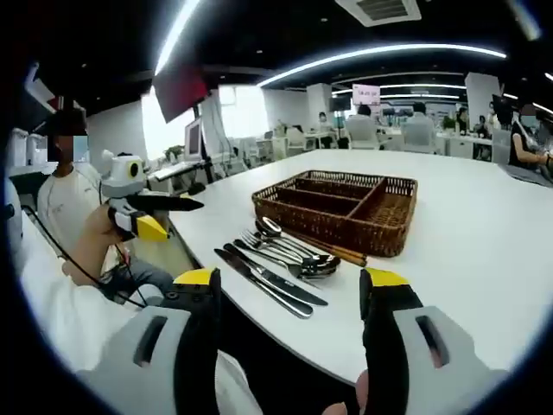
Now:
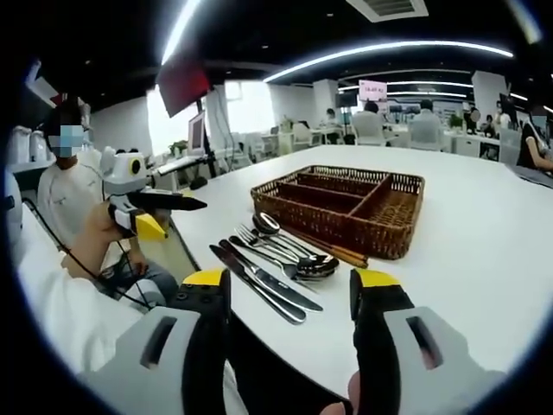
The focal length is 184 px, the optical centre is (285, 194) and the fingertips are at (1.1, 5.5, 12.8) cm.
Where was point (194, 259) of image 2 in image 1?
[199, 263]
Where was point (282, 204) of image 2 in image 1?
[284, 208]
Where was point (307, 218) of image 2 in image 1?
[307, 221]
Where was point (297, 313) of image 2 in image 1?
[304, 308]
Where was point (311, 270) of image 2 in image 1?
[313, 268]
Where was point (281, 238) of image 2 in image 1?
[283, 240]
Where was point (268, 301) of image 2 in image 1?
[275, 298]
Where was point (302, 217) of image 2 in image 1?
[303, 220]
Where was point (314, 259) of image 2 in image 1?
[317, 259]
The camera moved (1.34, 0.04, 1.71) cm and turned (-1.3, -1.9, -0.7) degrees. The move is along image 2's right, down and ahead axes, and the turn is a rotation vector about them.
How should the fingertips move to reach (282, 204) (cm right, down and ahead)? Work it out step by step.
Same point in image 1: (284, 208)
Lens distortion: small
Without the rotation = (284, 208) rotated by (1.3, 1.9, 0.7) degrees = (290, 204)
Parallax in x = 290 − 282 = 8 px, too small to triangulate
Estimated depth ≈ 34.5 cm
Right of the camera = (x − centre x) × depth / focal length = (282 − 285) × 34.5 / 184 = -0.6 cm
Down from the camera = (y − centre y) × depth / focal length = (204 − 194) × 34.5 / 184 = 1.9 cm
From the fingertips = (right, down, depth) − fingertips = (-0.6, 1.9, 34.5) − (1.1, 5.5, 12.8) = (-1.7, -3.6, 21.7) cm
If I closed now, would that point be between the fingertips? no
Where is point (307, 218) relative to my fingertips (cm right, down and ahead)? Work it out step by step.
Same point in image 1: (307, 221)
Lens distortion: small
Without the rotation = (307, 221) rotated by (1.3, 1.9, 0.7) degrees = (313, 217)
Parallax in x = 313 − 307 = 6 px, too small to triangulate
Estimated depth ≈ 31.0 cm
Right of the camera = (x − centre x) × depth / focal length = (307 − 285) × 31.0 / 184 = 3.7 cm
Down from the camera = (y − centre y) × depth / focal length = (218 − 194) × 31.0 / 184 = 4.0 cm
From the fingertips = (right, down, depth) − fingertips = (3.7, 4.0, 31.0) − (1.1, 5.5, 12.8) = (2.6, -1.5, 18.2) cm
If I closed now, would that point be between the fingertips? no
